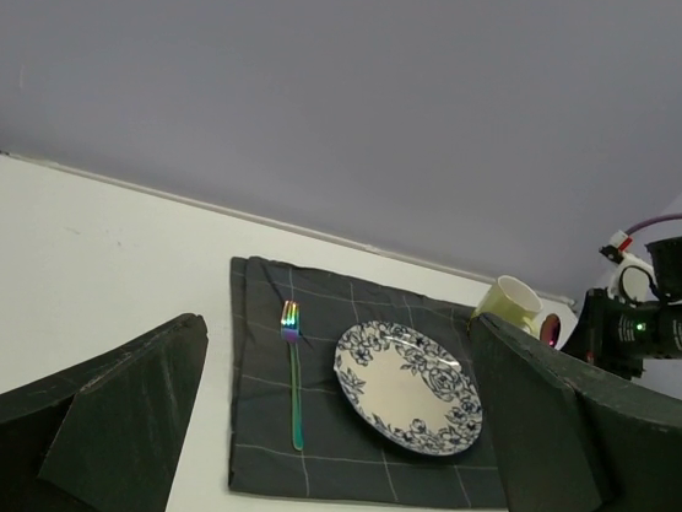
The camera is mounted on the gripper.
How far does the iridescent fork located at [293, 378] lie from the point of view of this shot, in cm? 56.4 centimeters
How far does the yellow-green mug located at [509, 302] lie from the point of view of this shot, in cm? 71.6 centimeters
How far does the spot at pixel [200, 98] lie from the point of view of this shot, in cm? 70.7 centimeters
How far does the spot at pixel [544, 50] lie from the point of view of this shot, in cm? 73.5 centimeters
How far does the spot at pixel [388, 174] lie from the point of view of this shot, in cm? 82.9 centimeters
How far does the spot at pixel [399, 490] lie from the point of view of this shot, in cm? 50.1 centimeters
